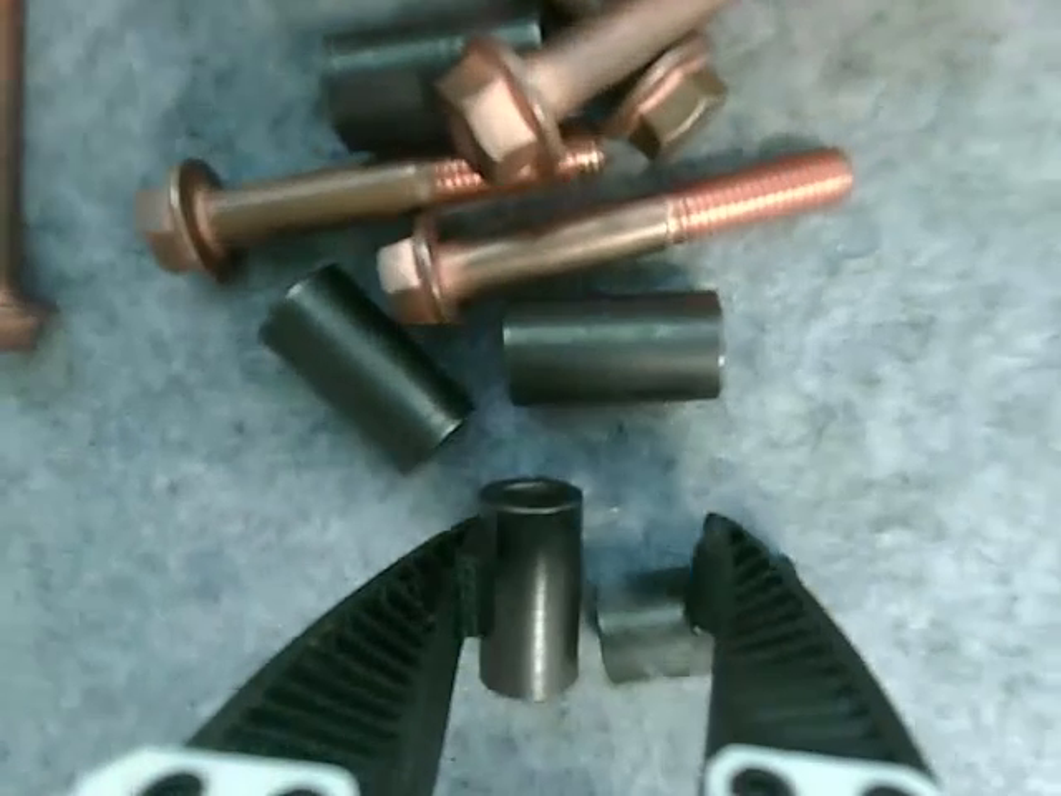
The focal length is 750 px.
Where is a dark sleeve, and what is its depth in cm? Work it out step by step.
Position in the image: (531, 584)
Opposite edges: (531, 478), (531, 700)
Span in the image = 700 - 478 = 222 px
Physical span: about 3.6 cm
Distance from the camera = focal length * physical span / span in the image = 750 * 3.6 / 222 = 12.2 cm
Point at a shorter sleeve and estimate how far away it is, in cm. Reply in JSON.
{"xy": [647, 637], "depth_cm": 12.9}
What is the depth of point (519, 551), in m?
0.113
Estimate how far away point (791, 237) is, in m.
0.121
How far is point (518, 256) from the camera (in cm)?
11.5
